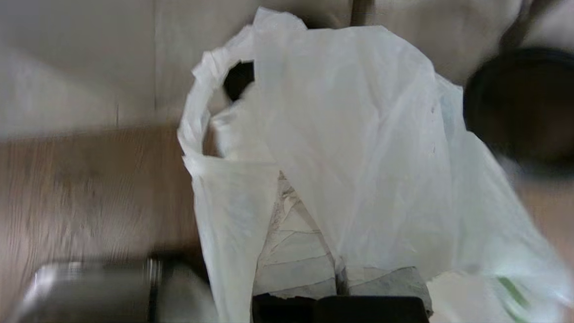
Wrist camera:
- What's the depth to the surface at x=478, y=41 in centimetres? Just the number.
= 74.1
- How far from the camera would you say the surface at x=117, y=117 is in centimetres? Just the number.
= 81.2
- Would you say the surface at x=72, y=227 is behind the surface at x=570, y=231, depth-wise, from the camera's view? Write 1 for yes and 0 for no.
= 1
